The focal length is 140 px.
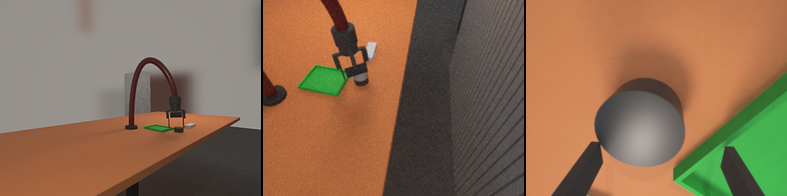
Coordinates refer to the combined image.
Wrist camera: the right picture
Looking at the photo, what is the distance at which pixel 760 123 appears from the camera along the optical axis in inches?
4.13

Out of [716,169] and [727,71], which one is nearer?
[727,71]

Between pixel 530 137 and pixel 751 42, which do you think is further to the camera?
pixel 530 137

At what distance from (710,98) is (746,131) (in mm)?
40

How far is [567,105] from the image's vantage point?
0.12 metres

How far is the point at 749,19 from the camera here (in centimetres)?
8.3

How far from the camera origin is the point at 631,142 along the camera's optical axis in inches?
3.69

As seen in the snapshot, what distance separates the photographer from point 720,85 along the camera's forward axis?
100mm

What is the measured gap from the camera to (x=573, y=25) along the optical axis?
0.10 metres

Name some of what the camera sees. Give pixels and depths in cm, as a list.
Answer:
- tray (777, 140): 10.9 cm
- cylinder (641, 123): 8.7 cm

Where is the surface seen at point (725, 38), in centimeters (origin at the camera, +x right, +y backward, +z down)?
(4.4, -8.8, -3.7)

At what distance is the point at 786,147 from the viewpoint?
11.0 centimetres

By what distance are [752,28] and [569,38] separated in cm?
11.7

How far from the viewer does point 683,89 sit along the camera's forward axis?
0.10 meters

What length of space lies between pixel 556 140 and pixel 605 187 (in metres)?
0.07

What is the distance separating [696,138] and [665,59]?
0.07 metres

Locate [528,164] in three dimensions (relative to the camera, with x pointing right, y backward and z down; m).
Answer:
(-0.128, -0.153, 0.067)
